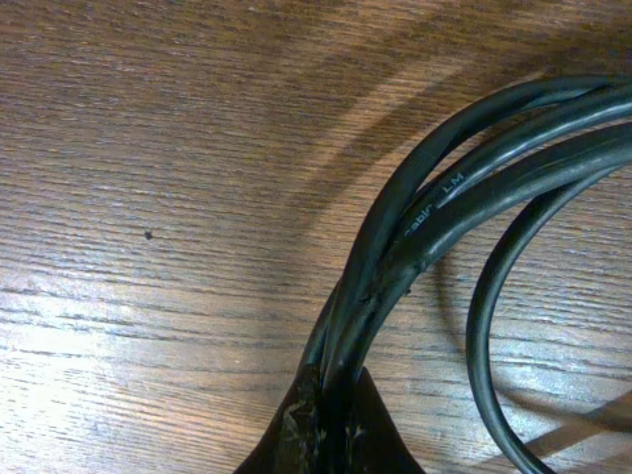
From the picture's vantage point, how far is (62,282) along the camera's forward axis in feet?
0.430

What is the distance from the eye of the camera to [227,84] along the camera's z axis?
108 mm

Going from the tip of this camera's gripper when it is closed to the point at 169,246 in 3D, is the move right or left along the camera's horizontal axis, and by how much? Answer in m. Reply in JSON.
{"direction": "left", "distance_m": 0.046}

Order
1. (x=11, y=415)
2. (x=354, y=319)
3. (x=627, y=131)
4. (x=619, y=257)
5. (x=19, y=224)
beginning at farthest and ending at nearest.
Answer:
(x=11, y=415)
(x=19, y=224)
(x=619, y=257)
(x=354, y=319)
(x=627, y=131)

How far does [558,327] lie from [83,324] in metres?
0.140

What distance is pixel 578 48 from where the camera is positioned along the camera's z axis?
0.308 ft

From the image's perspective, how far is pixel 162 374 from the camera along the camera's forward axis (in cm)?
13.6

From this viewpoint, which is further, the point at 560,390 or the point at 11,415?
the point at 11,415

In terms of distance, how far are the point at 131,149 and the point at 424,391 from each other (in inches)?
4.22

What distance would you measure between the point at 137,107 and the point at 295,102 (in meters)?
0.041

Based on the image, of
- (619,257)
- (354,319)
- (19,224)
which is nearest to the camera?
(354,319)

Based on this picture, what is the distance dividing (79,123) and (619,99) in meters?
0.128

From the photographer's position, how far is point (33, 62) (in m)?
0.113

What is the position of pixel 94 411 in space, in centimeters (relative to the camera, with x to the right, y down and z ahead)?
(-7.3, 5.7, 14.4)

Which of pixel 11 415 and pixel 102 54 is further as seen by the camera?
pixel 11 415

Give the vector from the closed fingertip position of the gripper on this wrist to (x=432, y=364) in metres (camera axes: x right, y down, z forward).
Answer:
(0.029, 0.003, 0.027)

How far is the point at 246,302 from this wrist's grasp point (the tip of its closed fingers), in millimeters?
41

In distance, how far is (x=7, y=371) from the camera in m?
0.144

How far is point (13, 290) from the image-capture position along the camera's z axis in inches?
5.28

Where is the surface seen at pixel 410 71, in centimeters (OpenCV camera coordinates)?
(2.3, -3.9, 10.1)

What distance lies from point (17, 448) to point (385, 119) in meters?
0.165

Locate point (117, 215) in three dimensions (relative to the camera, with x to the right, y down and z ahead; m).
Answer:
(-0.055, -0.006, 0.122)

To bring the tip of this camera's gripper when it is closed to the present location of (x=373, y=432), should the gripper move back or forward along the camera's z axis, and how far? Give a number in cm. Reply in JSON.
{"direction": "back", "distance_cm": 3.0}

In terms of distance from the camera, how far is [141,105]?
112mm

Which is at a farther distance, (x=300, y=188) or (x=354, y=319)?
(x=300, y=188)

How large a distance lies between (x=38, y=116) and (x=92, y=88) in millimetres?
18

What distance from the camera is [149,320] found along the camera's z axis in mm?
131
